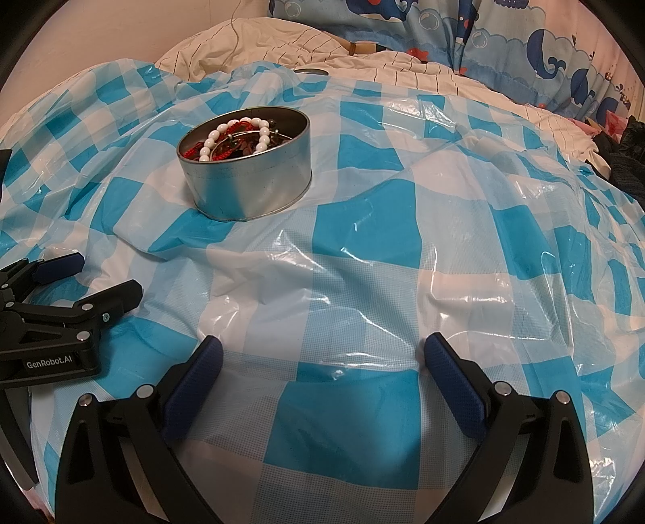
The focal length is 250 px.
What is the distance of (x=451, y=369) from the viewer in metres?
0.080

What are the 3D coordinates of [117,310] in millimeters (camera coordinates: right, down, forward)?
(-116, 23, 103)

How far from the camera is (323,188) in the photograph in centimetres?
17.3

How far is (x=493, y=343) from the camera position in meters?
0.100

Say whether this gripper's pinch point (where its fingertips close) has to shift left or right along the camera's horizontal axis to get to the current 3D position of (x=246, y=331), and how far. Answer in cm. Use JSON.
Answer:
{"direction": "left", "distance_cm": 3.8}

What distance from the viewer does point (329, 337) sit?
0.363 ft

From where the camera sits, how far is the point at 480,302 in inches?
4.14

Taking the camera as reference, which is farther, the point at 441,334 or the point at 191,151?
the point at 191,151

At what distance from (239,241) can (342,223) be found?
5.5cm

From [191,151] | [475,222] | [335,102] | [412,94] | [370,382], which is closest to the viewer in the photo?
[370,382]

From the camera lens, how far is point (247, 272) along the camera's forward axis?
4.64 inches

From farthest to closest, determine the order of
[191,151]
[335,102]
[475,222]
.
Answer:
[335,102] > [191,151] > [475,222]

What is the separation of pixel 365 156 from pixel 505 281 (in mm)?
148

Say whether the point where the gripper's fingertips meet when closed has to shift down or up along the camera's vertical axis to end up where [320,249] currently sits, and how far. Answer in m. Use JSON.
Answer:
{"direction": "up", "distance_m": 0.046}

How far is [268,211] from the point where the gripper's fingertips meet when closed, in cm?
9.1

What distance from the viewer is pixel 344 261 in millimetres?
114

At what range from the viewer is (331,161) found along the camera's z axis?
7.41 inches

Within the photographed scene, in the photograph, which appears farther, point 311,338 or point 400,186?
point 400,186

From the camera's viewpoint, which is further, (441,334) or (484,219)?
(484,219)

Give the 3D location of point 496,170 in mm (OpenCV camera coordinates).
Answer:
(143, -82, 154)

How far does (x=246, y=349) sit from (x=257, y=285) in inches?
1.26

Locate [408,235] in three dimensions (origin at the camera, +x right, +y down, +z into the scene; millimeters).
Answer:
(43, -18, 119)

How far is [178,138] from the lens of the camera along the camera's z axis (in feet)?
0.665

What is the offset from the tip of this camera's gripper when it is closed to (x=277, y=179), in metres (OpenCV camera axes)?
(-0.030, -0.094, 0.019)

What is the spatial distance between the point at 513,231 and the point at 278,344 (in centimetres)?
15.7
